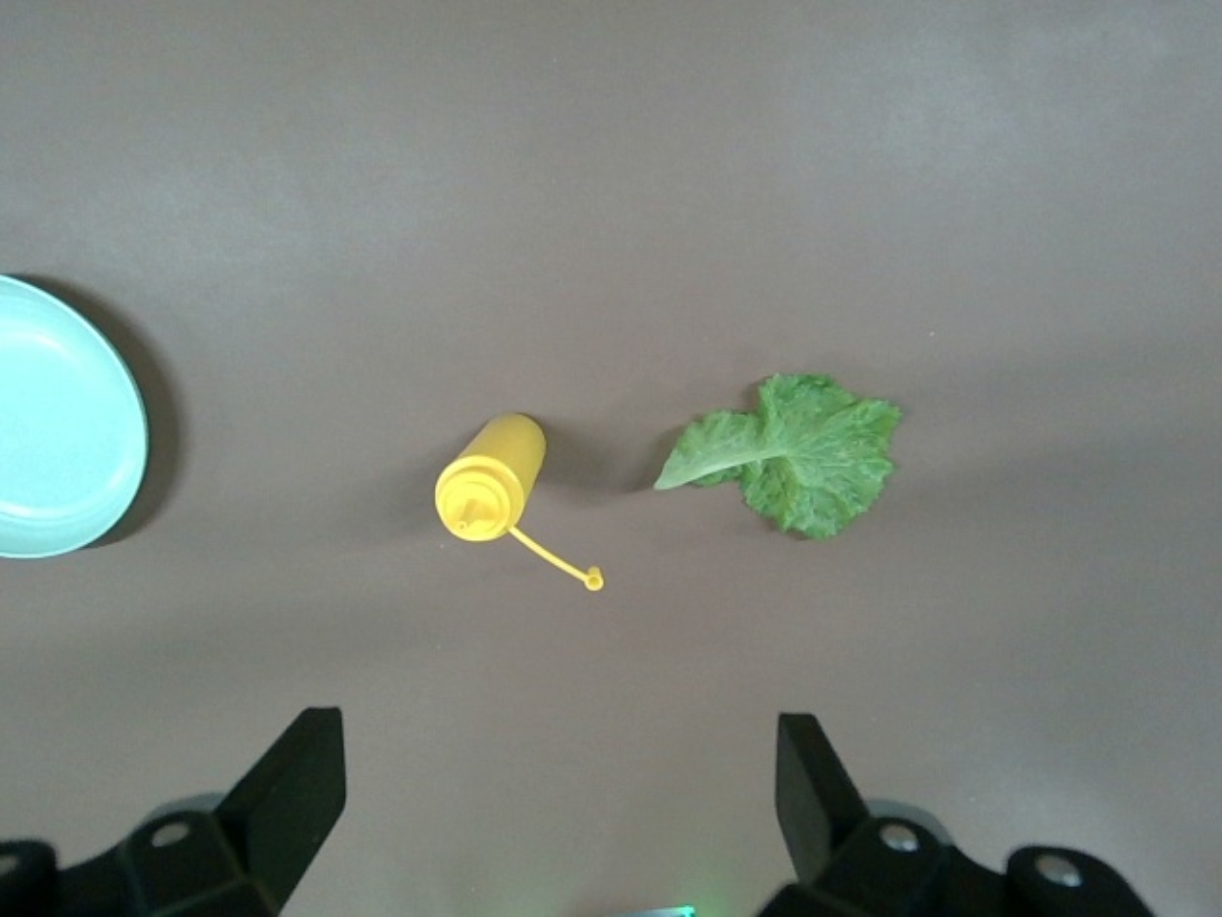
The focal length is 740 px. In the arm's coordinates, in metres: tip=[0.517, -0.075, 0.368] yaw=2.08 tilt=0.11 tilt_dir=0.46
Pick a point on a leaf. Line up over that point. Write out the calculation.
Leaf: at (808, 463)
Spot straight below the gripper: (597, 428)
Offset right in the image: about 0.146 m
Offset up in the image: about -0.022 m
Image right, in the arm's axes = (cos(yaw), sin(yaw)) = (cos(2.08), sin(2.08)) = (-0.487, 0.873)
Image up, in the arm's axes = (-sin(yaw), cos(yaw)) = (-0.873, -0.487)
Move = offset right * image right + offset up * image up = 0.146 * (-0.487, 0.873) + (-0.022) * (-0.873, -0.487) = (-0.052, 0.138) m
Target = tip + move = (0.517, -0.075) + (-0.052, 0.138) = (0.465, 0.063) m
Length of the move = sqrt((-0.052)^2 + 0.138^2) = 0.147 m
Already lined up (within 0.02 m)? 0.147 >= 0.02, so no
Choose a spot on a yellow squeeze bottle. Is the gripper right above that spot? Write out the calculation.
Yellow squeeze bottle: at (485, 486)
Spot straight below the gripper: (597, 428)
Offset right in the image: about -0.055 m
Offset up in the image: about -0.002 m
Image right, in the arm's axes = (cos(yaw), sin(yaw)) = (cos(2.08), sin(2.08)) = (-0.487, 0.873)
Image up, in the arm's axes = (-sin(yaw), cos(yaw)) = (-0.873, -0.487)
Move = offset right * image right + offset up * image up = -0.055 * (-0.487, 0.873) + (-0.002) * (-0.873, -0.487) = (0.029, -0.047) m
Target = tip + move = (0.517, -0.075) + (0.029, -0.047) = (0.546, -0.122) m
Length of the move = sqrt(0.029^2 + (-0.047)^2) = 0.055 m
Lined up (within 0.02 m)? 0.055 >= 0.02, so no
